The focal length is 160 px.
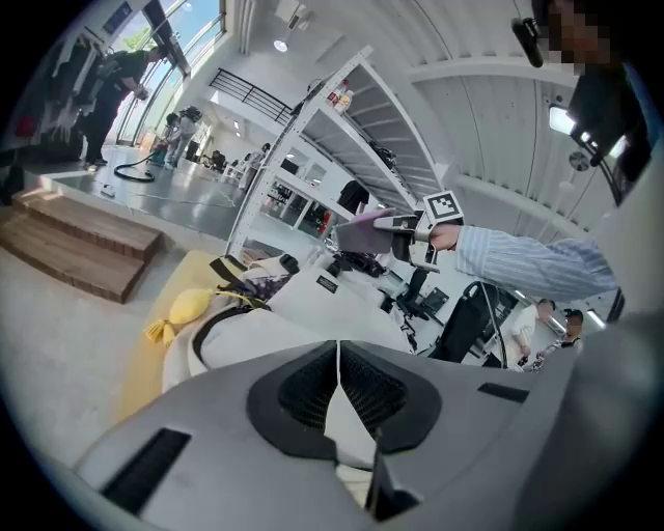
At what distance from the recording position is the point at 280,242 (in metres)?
0.94

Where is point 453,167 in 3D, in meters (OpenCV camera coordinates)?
(1.971, -1.625, 1.987)

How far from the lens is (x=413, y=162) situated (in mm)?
1308

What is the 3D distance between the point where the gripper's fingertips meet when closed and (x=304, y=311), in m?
0.14

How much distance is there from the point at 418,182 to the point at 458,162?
1.38 m

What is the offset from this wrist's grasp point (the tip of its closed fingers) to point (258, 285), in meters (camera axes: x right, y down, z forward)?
(-0.155, -0.013, 0.173)

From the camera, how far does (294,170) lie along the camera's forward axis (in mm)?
836

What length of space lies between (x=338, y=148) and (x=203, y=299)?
52.89 inches

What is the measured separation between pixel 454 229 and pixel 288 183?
78.3 centimetres

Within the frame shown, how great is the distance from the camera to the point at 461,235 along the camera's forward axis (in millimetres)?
254

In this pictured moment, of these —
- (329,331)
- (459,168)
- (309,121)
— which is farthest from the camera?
(459,168)

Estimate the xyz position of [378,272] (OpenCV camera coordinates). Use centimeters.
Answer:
(53.0, 9.0, 189.5)

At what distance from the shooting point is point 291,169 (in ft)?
2.69

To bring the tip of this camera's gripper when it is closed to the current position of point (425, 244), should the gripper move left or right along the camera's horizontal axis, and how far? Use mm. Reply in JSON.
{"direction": "right", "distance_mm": 172}

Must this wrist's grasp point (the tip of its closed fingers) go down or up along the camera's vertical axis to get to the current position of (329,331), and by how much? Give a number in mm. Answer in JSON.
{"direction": "down", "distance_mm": 48}

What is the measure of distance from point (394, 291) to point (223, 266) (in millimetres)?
2144

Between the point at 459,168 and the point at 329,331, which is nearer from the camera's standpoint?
the point at 329,331

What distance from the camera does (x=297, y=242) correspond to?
44.69 inches

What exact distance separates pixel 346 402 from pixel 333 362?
0.09m

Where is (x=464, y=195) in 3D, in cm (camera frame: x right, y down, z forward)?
(273.4, -147.7, 261.1)

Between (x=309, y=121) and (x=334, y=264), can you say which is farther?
(x=309, y=121)

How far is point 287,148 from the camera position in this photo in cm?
65.6

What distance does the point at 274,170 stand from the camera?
2.253 feet

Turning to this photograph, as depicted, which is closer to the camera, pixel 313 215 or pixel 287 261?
pixel 287 261

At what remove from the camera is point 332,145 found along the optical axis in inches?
42.59

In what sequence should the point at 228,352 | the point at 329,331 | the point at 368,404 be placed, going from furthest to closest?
the point at 329,331 → the point at 228,352 → the point at 368,404

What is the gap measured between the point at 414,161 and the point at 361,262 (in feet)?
3.80
